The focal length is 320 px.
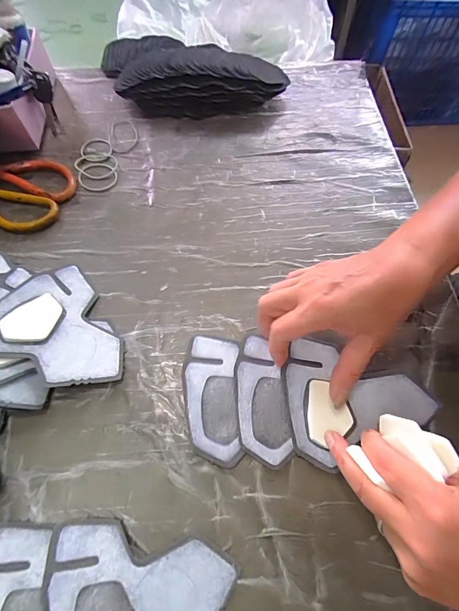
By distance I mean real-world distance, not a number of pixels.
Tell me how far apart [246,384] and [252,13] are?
2.214ft

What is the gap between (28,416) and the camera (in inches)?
11.20

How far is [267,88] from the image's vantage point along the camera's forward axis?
44.5 centimetres

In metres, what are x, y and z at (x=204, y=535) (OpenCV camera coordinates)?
(-0.019, 0.174, 0.244)

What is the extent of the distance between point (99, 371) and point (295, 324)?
0.586 feet

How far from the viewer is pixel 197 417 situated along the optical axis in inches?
10.93

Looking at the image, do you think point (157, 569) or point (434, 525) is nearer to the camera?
point (434, 525)

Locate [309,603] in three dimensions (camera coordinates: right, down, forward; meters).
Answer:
(0.056, 0.208, 0.224)

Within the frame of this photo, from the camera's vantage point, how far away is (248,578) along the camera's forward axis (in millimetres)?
232

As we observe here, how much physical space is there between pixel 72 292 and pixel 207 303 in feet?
0.446

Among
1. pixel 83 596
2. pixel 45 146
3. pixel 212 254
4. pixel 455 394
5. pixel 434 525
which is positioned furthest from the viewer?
pixel 45 146

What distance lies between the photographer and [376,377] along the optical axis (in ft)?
0.949

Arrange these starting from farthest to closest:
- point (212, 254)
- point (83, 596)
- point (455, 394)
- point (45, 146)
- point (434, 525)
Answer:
1. point (45, 146)
2. point (212, 254)
3. point (455, 394)
4. point (83, 596)
5. point (434, 525)

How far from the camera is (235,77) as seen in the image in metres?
0.432

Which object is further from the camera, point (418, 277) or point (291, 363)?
point (291, 363)

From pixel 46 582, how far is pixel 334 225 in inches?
16.13

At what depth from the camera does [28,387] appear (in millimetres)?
282

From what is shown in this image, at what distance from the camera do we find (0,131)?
388 mm

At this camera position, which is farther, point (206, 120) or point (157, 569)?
point (206, 120)

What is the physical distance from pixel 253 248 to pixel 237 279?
44 millimetres

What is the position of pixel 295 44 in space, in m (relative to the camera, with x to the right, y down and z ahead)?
(0.113, -0.445, 0.557)

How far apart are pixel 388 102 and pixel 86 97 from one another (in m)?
0.687

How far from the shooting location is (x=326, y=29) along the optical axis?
58.1 cm
